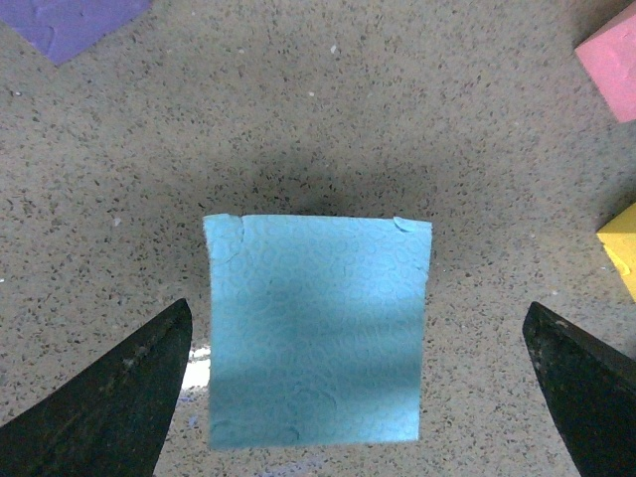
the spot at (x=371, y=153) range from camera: 23.2cm
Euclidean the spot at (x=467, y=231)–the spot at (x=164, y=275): 17.7cm
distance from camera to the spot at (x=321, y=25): 22.7cm
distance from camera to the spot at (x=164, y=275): 20.9cm
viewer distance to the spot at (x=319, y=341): 10.2cm
